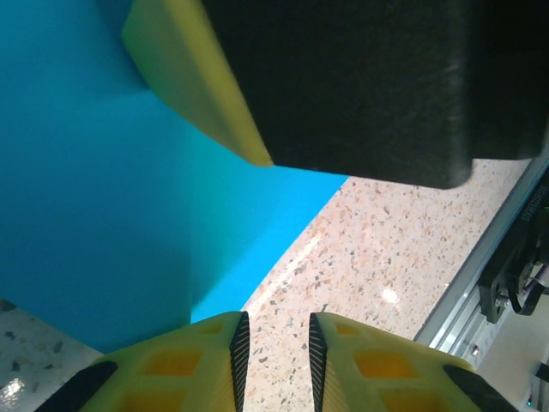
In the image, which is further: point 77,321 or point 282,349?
point 282,349

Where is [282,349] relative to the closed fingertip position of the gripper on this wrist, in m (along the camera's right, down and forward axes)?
(0.002, 0.024, 0.042)

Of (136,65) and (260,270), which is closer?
(136,65)

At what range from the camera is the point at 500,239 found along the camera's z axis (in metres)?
0.28

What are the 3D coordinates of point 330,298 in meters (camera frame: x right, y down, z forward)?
(0.025, 0.041, 0.147)

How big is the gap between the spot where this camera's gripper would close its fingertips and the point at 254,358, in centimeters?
4.1

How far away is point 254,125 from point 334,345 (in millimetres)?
47

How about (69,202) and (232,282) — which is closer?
(69,202)

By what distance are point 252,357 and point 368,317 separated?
7.4cm

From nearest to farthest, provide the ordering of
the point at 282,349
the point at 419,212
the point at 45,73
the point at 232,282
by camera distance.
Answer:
the point at 45,73, the point at 232,282, the point at 282,349, the point at 419,212

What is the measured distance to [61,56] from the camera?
0.07 metres

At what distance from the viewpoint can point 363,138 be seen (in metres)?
0.05

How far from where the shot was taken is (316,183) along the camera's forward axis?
4.86 inches

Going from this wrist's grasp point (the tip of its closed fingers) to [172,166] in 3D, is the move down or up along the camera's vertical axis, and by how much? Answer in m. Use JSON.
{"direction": "up", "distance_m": 0.044}

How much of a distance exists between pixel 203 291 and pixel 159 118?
5.3cm

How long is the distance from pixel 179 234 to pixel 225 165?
24 mm

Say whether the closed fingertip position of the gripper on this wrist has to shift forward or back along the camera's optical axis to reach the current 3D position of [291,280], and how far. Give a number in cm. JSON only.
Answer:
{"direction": "forward", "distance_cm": 3.5}

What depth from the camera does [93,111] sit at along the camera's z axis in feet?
0.24

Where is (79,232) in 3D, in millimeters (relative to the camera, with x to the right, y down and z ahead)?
(-46, 6, 77)

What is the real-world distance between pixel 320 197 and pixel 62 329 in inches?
3.52

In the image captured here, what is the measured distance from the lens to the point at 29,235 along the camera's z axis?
0.234 ft

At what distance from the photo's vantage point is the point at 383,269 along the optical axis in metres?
0.17

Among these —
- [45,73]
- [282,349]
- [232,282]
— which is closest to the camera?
[45,73]

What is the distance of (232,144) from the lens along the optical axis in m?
0.06

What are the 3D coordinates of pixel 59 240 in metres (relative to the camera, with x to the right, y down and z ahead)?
(-0.049, 0.008, 0.075)

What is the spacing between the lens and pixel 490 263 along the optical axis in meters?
0.28

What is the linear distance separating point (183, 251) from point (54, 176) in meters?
0.04
